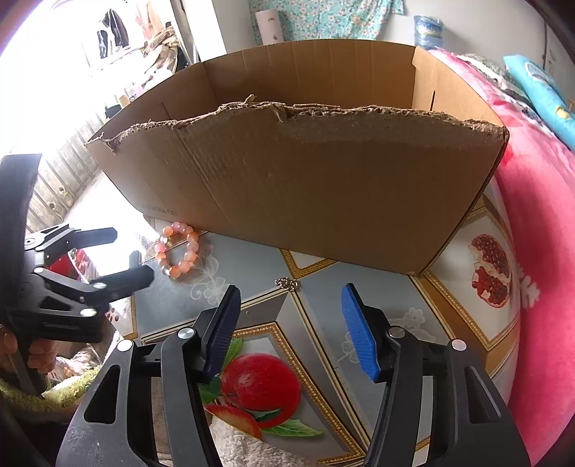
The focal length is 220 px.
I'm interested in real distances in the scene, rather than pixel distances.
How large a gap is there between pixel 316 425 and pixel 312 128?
15.6 cm

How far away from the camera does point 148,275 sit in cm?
13.6

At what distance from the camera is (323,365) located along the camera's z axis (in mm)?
120

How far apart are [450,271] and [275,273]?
0.134 metres

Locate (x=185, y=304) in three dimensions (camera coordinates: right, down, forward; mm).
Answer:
(-88, 55, 157)

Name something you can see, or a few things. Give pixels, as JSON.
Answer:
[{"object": "patterned counter", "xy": [359, 294]}, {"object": "pink blanket", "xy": [539, 215]}]

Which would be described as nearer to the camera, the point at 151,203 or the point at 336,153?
the point at 336,153

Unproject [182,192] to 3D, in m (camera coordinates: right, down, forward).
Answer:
(-0.078, -0.031, 0.139)

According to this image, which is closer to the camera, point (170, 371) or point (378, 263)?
point (170, 371)

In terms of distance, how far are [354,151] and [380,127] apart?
0.014 meters

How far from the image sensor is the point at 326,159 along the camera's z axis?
83 millimetres

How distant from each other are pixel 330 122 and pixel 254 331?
5.17 inches

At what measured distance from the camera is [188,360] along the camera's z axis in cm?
6.4

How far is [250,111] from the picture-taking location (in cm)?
7.2

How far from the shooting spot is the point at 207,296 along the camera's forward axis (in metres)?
0.159

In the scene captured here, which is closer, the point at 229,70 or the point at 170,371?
the point at 170,371

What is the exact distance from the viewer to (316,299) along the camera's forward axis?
5.73 inches

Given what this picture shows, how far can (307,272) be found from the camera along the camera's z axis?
158mm
